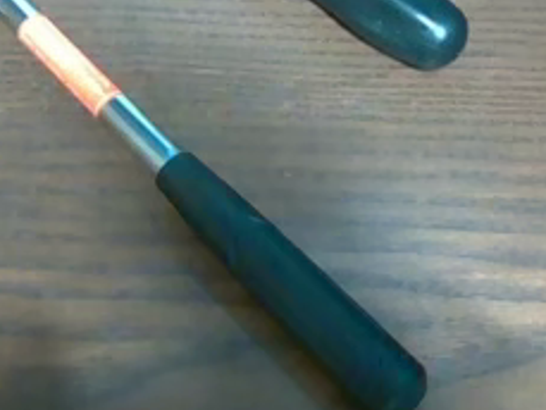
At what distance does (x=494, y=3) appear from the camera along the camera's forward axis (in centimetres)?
23.9

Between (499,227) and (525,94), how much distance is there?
0.046m

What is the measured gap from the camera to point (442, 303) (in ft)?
0.634

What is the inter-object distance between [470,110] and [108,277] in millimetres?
110

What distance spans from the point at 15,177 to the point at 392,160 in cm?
10.0

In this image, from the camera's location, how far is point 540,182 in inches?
8.32

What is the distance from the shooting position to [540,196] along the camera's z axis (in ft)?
0.686

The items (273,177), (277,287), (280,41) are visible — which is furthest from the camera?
(280,41)

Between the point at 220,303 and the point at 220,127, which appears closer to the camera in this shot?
the point at 220,303

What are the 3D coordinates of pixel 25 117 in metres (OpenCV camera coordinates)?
(-0.067, -0.024, 0.208)

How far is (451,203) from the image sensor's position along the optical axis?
20.6cm

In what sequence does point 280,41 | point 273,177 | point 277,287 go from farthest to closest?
point 280,41
point 273,177
point 277,287

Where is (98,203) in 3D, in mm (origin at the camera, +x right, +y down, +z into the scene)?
(-44, 0, 198)

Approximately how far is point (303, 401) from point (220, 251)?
4.0 cm

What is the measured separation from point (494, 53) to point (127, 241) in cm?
12.2

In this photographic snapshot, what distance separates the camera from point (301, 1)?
233 mm

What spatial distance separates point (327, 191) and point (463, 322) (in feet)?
0.156

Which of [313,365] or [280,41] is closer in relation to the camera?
[313,365]

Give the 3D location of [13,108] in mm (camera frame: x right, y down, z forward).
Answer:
(-70, -26, 209)

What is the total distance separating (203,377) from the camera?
181 millimetres

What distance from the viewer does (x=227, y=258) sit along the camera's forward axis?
189 mm

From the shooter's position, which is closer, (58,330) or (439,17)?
(58,330)

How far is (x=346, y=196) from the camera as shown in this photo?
205mm
